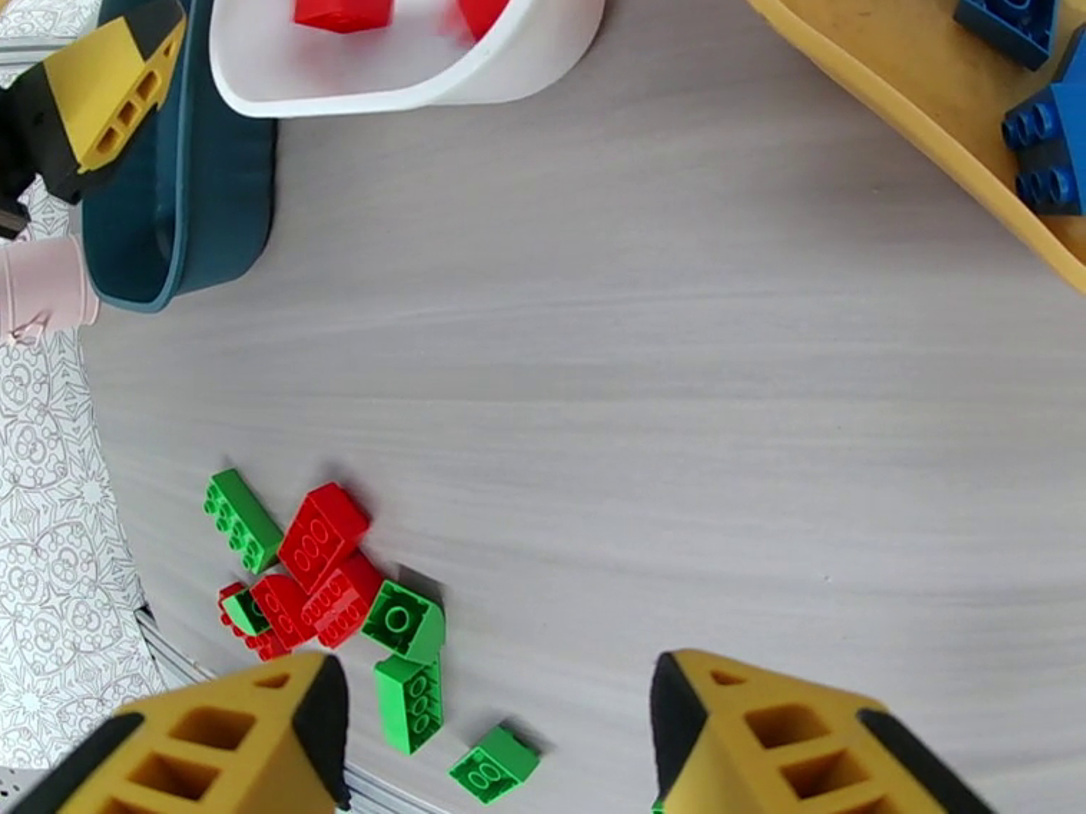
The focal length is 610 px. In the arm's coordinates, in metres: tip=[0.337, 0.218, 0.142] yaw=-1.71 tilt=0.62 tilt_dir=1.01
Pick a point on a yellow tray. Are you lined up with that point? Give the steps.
Yellow tray: at (864, 7)
Where the gripper would land if lowered vertically: (726, 452)
Offset right in the image: about 0.048 m
Offset up in the image: about 0.148 m
Image right, in the arm's axes = (cos(yaw), sin(yaw)) = (cos(-1.71), sin(-1.71)) = (-0.139, -0.990)
Image up, in the arm's axes = (-sin(yaw), cos(yaw)) = (0.990, -0.139)
Move = offset right * image right + offset up * image up = 0.048 * (-0.139, -0.990) + 0.148 * (0.990, -0.139) = (0.140, -0.068) m
New position = tip + move = (0.337, 0.218) + (0.140, -0.068) = (0.477, 0.150) m
Distance to move = sqrt(0.140^2 + (-0.068)^2) = 0.156 m
Lined up (within 0.02 m)? 0.156 >= 0.02, so no
